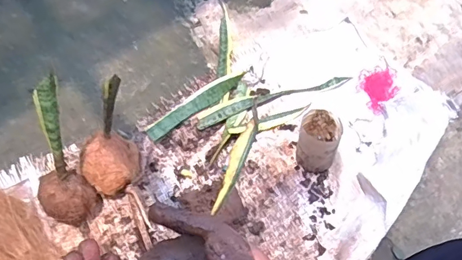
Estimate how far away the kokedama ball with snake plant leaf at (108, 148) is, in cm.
68.5
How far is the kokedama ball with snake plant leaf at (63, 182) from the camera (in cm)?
62.6
